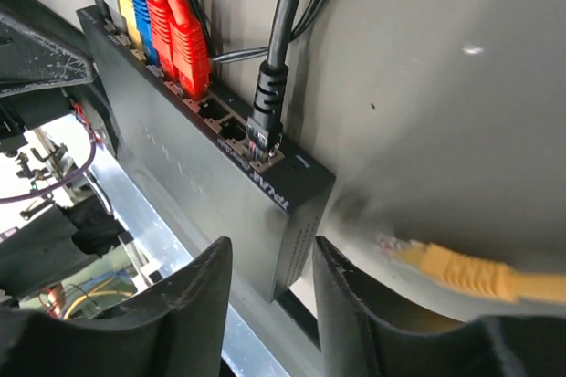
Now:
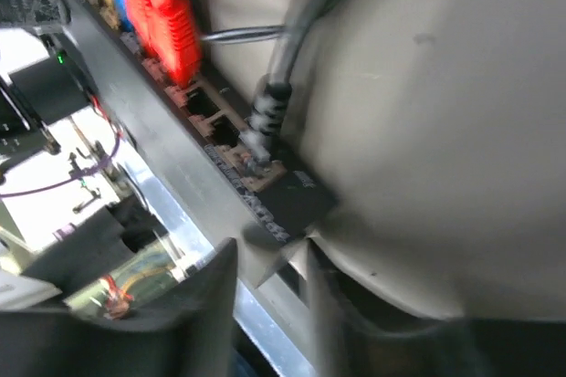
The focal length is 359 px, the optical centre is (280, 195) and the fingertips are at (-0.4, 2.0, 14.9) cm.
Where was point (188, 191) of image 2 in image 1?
[181, 186]
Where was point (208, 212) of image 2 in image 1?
[203, 202]
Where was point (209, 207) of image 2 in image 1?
[206, 196]
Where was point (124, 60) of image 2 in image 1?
[147, 81]
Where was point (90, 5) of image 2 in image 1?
[123, 46]
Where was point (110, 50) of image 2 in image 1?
[135, 76]
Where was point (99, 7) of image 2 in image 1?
[129, 48]
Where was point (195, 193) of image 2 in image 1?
[191, 185]
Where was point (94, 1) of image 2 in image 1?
[126, 44]
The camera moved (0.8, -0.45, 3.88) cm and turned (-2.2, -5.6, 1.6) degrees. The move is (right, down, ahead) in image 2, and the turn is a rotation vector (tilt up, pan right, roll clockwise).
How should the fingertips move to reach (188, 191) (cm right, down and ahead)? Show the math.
In image 1: (181, 186)
Lens distortion: small
Without the rotation = (181, 186) rotated by (2.2, 5.6, -1.6) degrees = (217, 175)
Disparity in x = 217 - 188 = 29 px
Pixels from centre = 217 - 280 = -63 px
Depth = (focal length * move right - pixels from centre * move ahead) / disparity = (359 * 0.8 - (-63) * 3.88) / 29 = (287.2 - (-244.44)) / 29 = 531.64 / 29 = 18.3 cm
Right of the camera = (x - centre x) * depth / focal length = (188 - 280) * 18.3 / 359 = -4.7 cm
Down from the camera = (y - centre y) * depth / focal length = (191 - 195) * 18.3 / 359 = -0.2 cm
From the fingertips = (right, down, depth) - fingertips = (-4.7, -0.2, 18.3) - (-0.4, 2.0, 14.9) = (-4.3, -2.2, 3.4) cm
Between the fingers? no
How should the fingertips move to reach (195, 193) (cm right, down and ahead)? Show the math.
In image 1: (191, 185)
Lens distortion: small
Without the rotation = (191, 185) rotated by (2.2, 5.6, -1.6) degrees = (227, 173)
Disparity in x = 227 - 195 = 32 px
Pixels from centre = 227 - 280 = -53 px
Depth = (focal length * move right - pixels from centre * move ahead) / disparity = (359 * 0.8 - (-53) * 3.88) / 32 = (287.2 - (-205.64)) / 32 = 492.84 / 32 = 15.4 cm
Right of the camera = (x - centre x) * depth / focal length = (195 - 280) * 15.4 / 359 = -3.6 cm
Down from the camera = (y - centre y) * depth / focal length = (193 - 195) * 15.4 / 359 = -0.1 cm
From the fingertips = (right, down, depth) - fingertips = (-3.6, -0.1, 15.4) - (-0.4, 2.0, 14.9) = (-3.2, -2.1, 0.5) cm
Between the fingers? no
